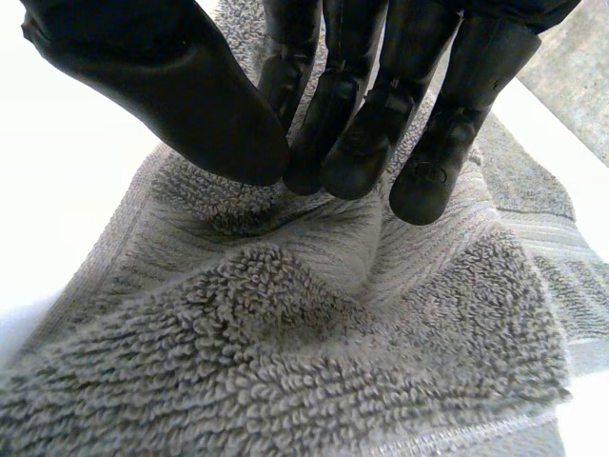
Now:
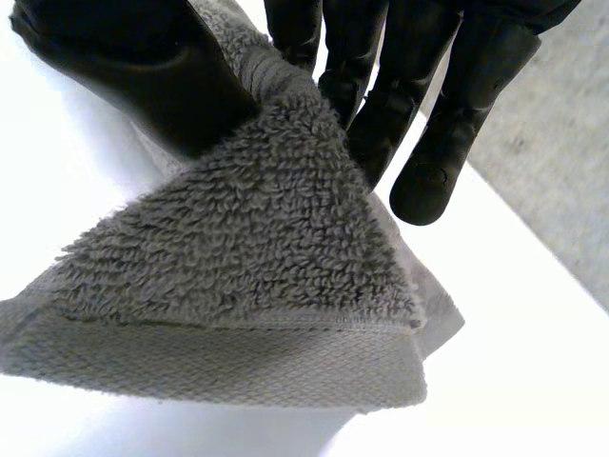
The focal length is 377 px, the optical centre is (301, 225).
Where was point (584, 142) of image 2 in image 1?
out of view
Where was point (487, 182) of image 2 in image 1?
[606, 164]
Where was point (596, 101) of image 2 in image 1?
out of view
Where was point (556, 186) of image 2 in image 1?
out of view
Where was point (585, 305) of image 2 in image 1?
out of view
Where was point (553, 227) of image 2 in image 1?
out of view
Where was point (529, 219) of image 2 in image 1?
out of view
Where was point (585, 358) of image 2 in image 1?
out of view
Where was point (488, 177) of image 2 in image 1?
[607, 159]
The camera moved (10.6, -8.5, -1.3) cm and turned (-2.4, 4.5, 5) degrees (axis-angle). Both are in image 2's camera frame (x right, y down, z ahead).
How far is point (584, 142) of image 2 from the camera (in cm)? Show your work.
Match in image 1: out of view, so can't triangulate
Depth by eye ≈ 51.5 cm
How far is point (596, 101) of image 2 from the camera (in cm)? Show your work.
Match in image 1: out of view, so can't triangulate
Depth by eye ≈ 49.8 cm
